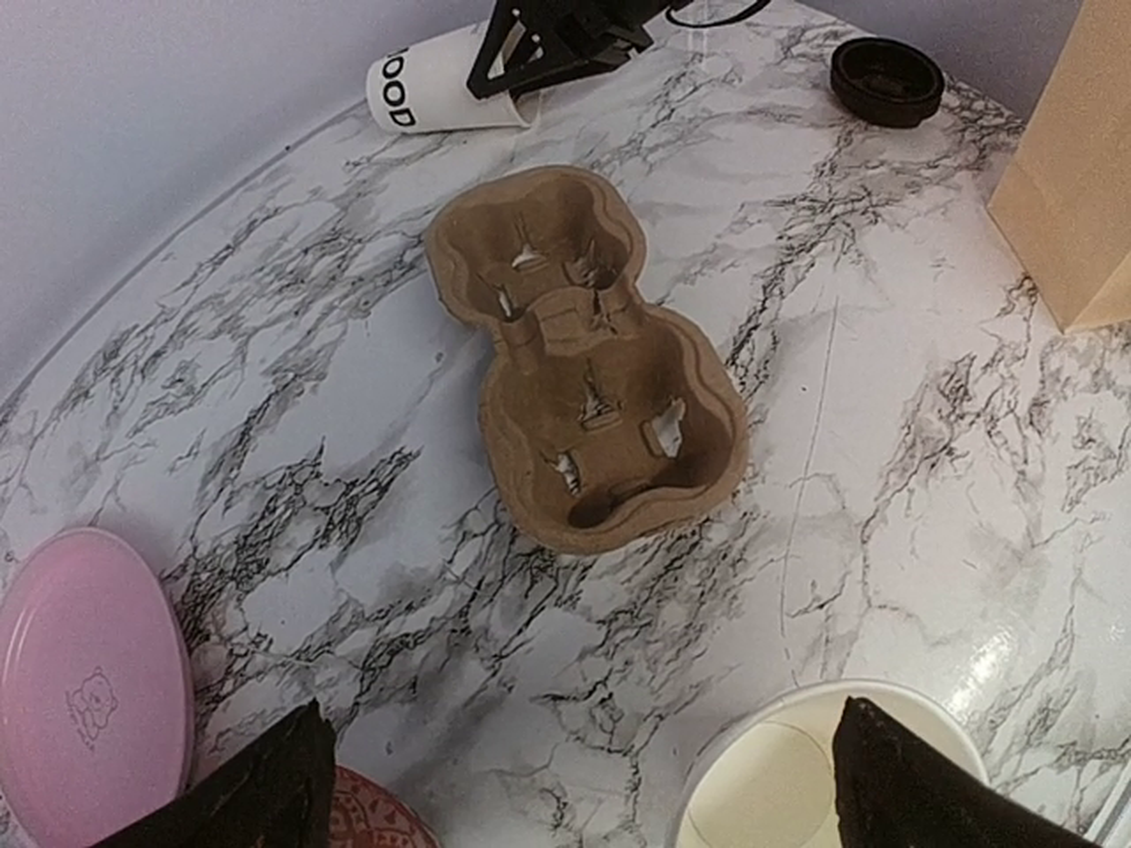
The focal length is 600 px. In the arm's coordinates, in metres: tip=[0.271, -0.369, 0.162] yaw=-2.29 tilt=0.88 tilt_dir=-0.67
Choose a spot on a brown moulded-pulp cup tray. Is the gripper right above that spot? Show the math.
Brown moulded-pulp cup tray: at (610, 405)
Spot straight below the gripper: (610, 722)
Gap right in the image ~ 0.004 m
Gap up in the image ~ 0.147 m
Image right, in the arm's axes = (cos(yaw), sin(yaw)) = (cos(-2.29), sin(-2.29)) = (-0.659, -0.752)
Image up, in the arm's axes = (-sin(yaw), cos(yaw)) = (0.752, -0.659)
Move = gap right * image right + gap up * image up = 0.004 * (-0.659, -0.752) + 0.147 * (0.752, -0.659) = (0.108, -0.100) m
Target = tip + move = (0.271, -0.369) + (0.108, -0.100) = (0.379, -0.469) m
Distance to move = sqrt(0.108**2 + (-0.100)**2) = 0.147 m
Lined up (within 0.02 m)? 0.147 >= 0.02, so no
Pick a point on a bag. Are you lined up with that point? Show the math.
Bag: at (1062, 202)
Spot straight below the gripper: (610, 722)
Gap right in the image ~ 0.272 m
Gap up in the image ~ 0.229 m
Image right, in the arm's axes = (cos(yaw), sin(yaw)) = (cos(-2.29), sin(-2.29)) = (-0.659, -0.752)
Image up, in the arm's axes = (-sin(yaw), cos(yaw)) = (0.752, -0.659)
Move = gap right * image right + gap up * image up = 0.272 * (-0.659, -0.752) + 0.229 * (0.752, -0.659) = (-0.007, -0.355) m
Target = tip + move = (0.271, -0.369) + (-0.007, -0.355) = (0.264, -0.724) m
Distance to move = sqrt((-0.007)**2 + (-0.355)**2) = 0.355 m
Lined up (within 0.02 m)? 0.355 >= 0.02, so no
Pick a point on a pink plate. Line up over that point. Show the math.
Pink plate: at (96, 689)
Spot straight below the gripper: (610, 722)
Gap right in the image ~ -0.291 m
Gap up in the image ~ -0.013 m, ignoring height (the point only appears above the landing spot because of the viewpoint)
Image right, in the arm's axes = (cos(yaw), sin(yaw)) = (cos(-2.29), sin(-2.29)) = (-0.659, -0.752)
Image up, in the arm's axes = (-sin(yaw), cos(yaw)) = (0.752, -0.659)
Move = gap right * image right + gap up * image up = -0.291 * (-0.659, -0.752) + (-0.013) * (0.752, -0.659) = (0.182, 0.227) m
Target = tip + move = (0.271, -0.369) + (0.182, 0.227) = (0.453, -0.142) m
Distance to move = sqrt(0.182**2 + 0.227**2) = 0.291 m
Lined up before moving (within 0.02 m)? 0.291 >= 0.02, so no
